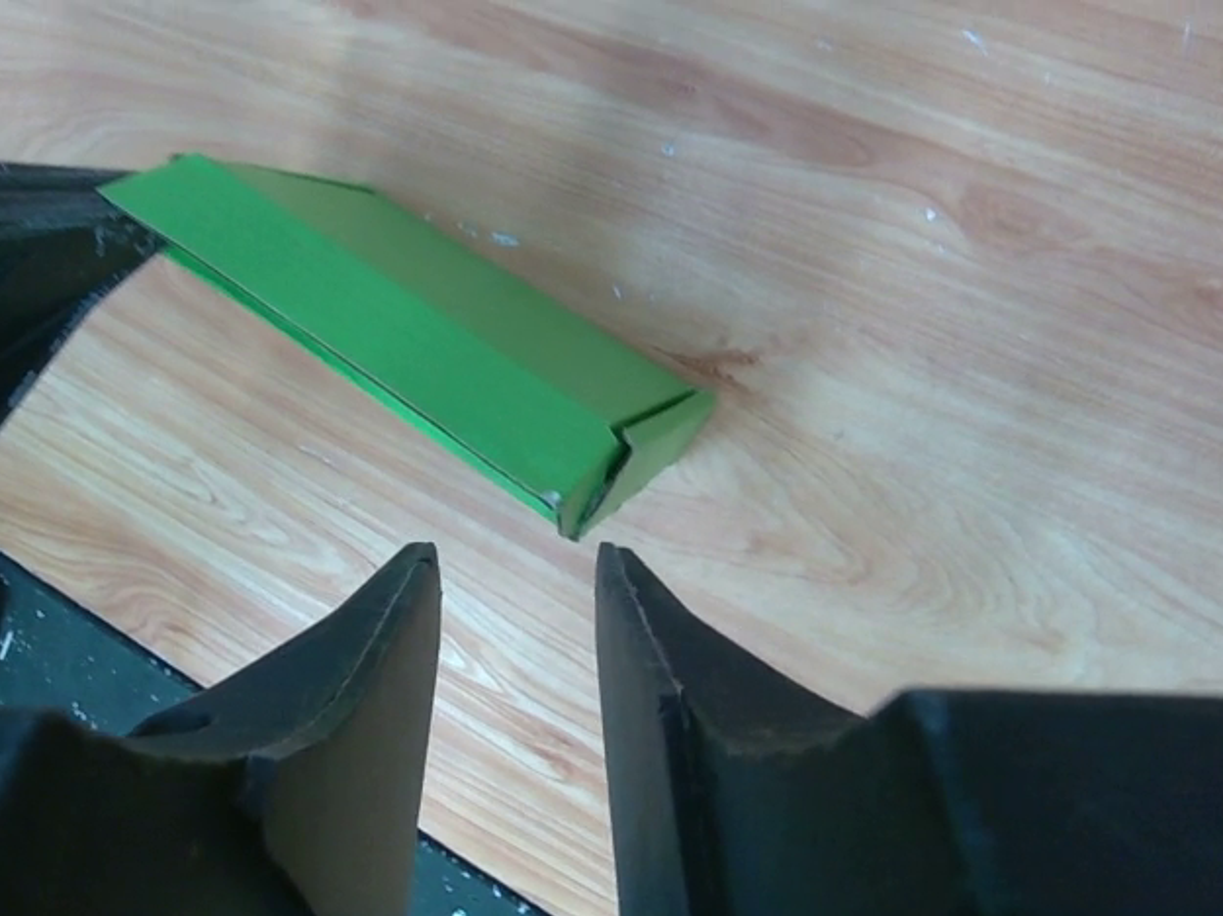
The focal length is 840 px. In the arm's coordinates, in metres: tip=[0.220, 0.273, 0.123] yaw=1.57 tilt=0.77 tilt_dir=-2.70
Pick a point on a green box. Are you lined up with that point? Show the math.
Green box: pixel (556, 410)
Going straight down, the gripper lands at: (643, 458)
Offset right in the image ≈ 0.003 m
Offset up in the image ≈ 0.024 m
Image right, in the arm's axes = (cos(yaw), sin(yaw)) = (cos(1.57), sin(1.57)) = (0.001, 1.000)
Image up, in the arm's axes = (-sin(yaw), cos(yaw)) = (-1.000, 0.001)
Move = offset right × image right + offset up × image up = 0.003 × (0.001, 1.000) + 0.024 × (-1.000, 0.001) = (-0.024, 0.003) m
Goal = tip + move = (0.220, 0.273) + (-0.024, 0.003) = (0.196, 0.276) m
Distance to move = √((-0.024)² + 0.003²) = 0.024 m
Lined up (within 0.02 m)? 0.024 ≥ 0.02, so no
